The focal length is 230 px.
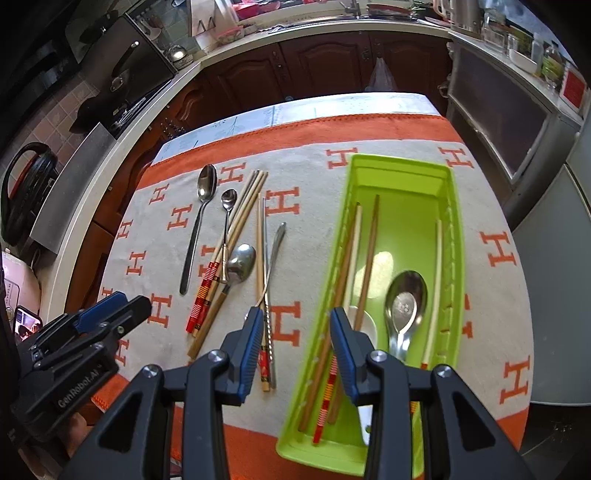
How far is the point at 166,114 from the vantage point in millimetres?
551

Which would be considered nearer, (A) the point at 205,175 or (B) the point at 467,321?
(B) the point at 467,321

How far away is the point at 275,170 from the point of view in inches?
12.29

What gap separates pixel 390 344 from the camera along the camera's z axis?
0.175 m

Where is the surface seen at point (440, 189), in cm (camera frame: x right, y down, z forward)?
(16.8, -7.6, 21.8)

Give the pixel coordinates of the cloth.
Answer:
[491,206]

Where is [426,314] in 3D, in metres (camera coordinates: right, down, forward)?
(0.122, 0.056, 0.183)

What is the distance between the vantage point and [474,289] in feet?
0.583

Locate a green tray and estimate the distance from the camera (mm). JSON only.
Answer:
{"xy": [455, 206], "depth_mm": 175}

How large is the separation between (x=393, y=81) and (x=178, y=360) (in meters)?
1.133

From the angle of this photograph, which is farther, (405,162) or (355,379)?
(405,162)

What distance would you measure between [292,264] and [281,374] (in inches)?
4.53

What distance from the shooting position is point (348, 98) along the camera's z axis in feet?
1.220

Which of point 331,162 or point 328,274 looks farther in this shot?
point 331,162

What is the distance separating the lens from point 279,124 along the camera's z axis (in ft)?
1.213

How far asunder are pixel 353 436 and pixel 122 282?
404 mm

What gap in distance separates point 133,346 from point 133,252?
16.8cm

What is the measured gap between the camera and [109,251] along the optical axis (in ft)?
1.328

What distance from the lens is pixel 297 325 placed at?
21.3cm
